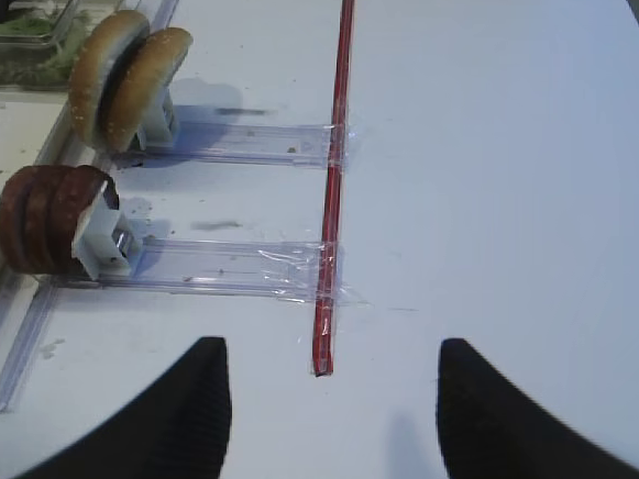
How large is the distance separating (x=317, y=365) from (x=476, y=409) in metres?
0.215

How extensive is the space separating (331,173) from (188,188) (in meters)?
0.101

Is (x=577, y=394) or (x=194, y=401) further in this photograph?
(x=577, y=394)

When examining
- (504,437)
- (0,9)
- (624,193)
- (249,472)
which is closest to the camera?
(504,437)

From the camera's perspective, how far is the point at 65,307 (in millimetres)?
324

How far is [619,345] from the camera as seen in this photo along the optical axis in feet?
0.997

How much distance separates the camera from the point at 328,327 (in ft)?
1.027

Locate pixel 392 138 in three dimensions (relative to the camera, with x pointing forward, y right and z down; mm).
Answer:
(403, 55, -76)

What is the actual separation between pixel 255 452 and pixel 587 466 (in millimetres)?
228

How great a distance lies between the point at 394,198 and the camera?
1.210 ft

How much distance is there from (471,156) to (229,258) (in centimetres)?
19.0

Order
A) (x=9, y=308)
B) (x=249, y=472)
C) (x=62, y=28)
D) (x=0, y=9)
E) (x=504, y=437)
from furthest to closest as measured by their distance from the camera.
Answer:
(x=0, y=9)
(x=62, y=28)
(x=9, y=308)
(x=249, y=472)
(x=504, y=437)

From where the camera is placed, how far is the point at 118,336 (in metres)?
0.312

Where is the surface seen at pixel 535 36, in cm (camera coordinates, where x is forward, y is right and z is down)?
(47.5, 19.2, -18.1)

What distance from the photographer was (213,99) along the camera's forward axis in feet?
1.412

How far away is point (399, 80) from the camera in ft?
1.451

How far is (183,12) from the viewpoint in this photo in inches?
19.70

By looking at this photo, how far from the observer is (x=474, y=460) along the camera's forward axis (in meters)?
0.093

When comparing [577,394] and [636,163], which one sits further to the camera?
[636,163]

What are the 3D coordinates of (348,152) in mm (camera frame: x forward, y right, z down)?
(395, 21, -65)

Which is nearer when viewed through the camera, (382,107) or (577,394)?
(577,394)

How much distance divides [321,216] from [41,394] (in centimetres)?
19.0

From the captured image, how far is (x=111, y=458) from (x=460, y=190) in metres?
0.330
